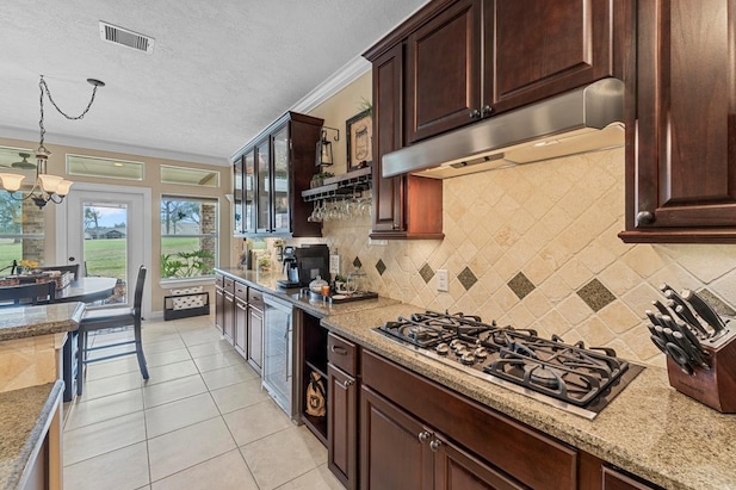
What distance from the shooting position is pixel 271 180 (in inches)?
138

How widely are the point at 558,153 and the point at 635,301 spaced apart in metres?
0.67

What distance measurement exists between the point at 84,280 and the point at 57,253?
1.61m

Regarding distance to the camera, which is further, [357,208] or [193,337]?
[193,337]

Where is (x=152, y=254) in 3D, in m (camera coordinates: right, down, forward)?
(-3.61, 0.16, 5.46)

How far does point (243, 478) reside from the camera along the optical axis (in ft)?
6.29

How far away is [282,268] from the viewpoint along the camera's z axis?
4.10 m

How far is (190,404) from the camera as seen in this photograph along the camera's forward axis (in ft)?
9.00

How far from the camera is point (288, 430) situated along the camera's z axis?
237 centimetres

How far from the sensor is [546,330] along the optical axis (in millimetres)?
1493

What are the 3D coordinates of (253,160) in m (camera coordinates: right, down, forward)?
(-1.41, -1.05, 4.01)

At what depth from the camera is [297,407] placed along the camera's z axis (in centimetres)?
243

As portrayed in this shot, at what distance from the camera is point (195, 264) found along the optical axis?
5.91 meters

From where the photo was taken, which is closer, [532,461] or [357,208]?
[532,461]

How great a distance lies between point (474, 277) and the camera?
182 cm

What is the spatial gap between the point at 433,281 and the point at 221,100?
3.06 meters

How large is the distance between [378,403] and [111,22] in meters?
3.02

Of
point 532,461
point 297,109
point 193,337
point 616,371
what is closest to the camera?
point 532,461

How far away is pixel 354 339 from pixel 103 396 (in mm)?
2760

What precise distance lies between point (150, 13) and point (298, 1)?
1019mm

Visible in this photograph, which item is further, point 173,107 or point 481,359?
point 173,107

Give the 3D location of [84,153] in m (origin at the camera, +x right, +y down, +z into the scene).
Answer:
(-4.27, -1.38, 4.93)

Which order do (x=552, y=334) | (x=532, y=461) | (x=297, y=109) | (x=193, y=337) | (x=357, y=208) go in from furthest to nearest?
(x=193, y=337) > (x=297, y=109) > (x=357, y=208) > (x=552, y=334) > (x=532, y=461)
